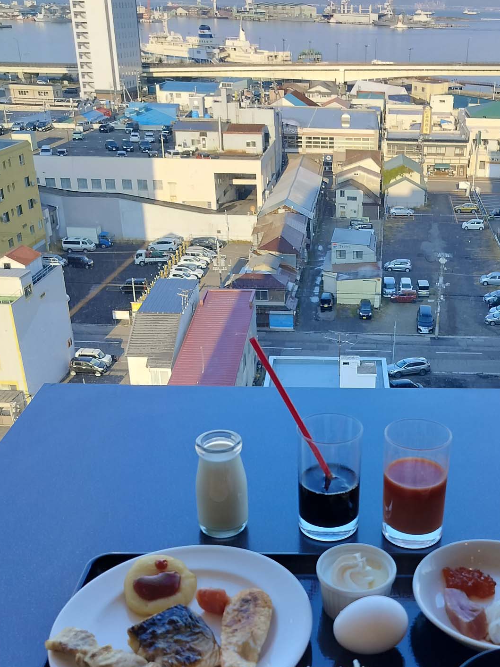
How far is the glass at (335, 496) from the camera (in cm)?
75.0
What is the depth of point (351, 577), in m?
0.624
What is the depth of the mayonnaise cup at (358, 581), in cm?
64.2
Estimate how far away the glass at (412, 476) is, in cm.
72.9
